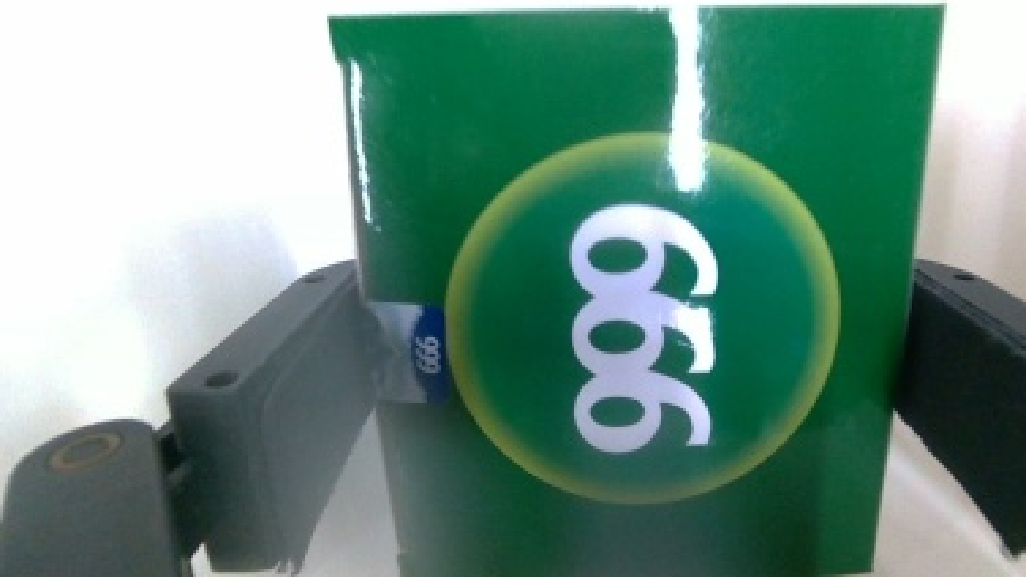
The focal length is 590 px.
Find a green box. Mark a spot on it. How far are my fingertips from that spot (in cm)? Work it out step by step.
Where the fingertips would meet: pixel (622, 295), depth: about 11.2 cm
Green box: pixel (638, 170), depth: about 7.0 cm
Forward = object depth - fingertip depth = 7.0 - 11.2 = -4.2 cm
Right of the fingertips: about -0.2 cm
Down from the fingertips: about -1.8 cm
Distance = sqrt(forward^2 + right^2 + down^2) = sqrt((-4.2)^2 + (-0.2)^2 + (-1.8)^2) = 4.6 cm
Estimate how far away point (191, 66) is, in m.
0.15
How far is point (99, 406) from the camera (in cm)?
17.5
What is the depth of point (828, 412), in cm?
7.9
